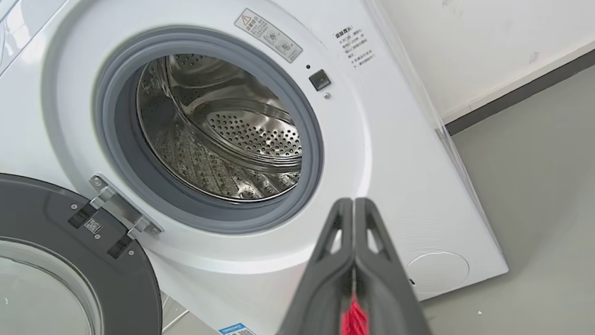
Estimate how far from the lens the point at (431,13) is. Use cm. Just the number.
90.9
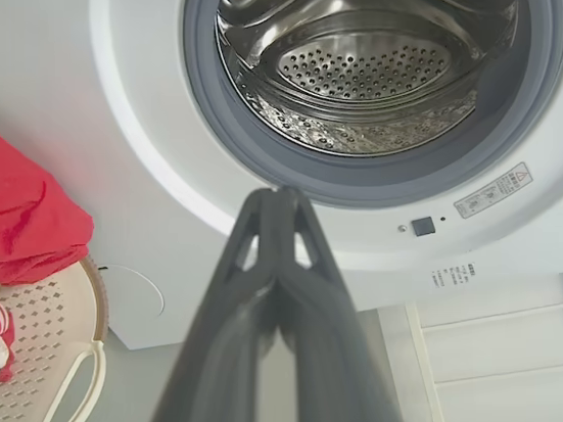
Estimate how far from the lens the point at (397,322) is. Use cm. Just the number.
210.1
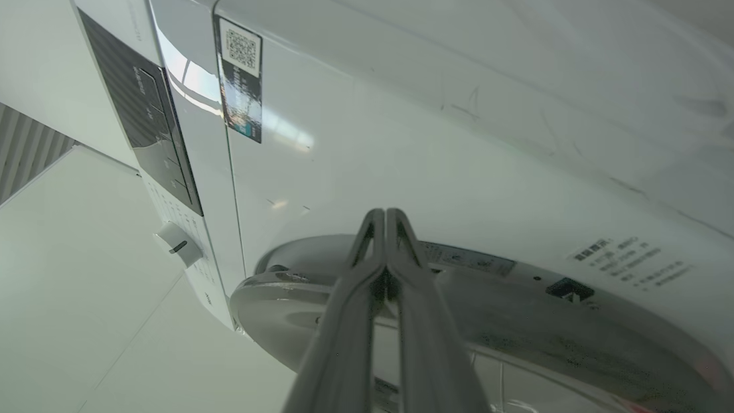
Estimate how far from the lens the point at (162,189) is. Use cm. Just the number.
29.9
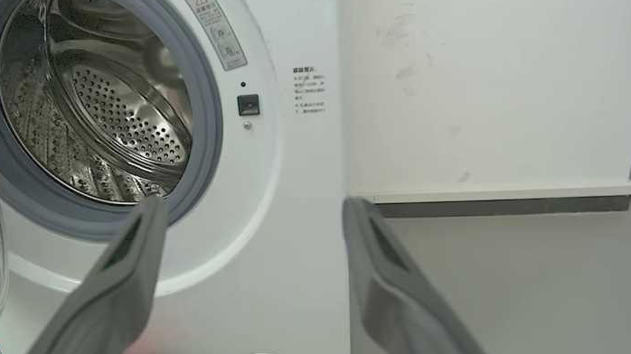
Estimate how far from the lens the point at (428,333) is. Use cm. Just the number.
7.7
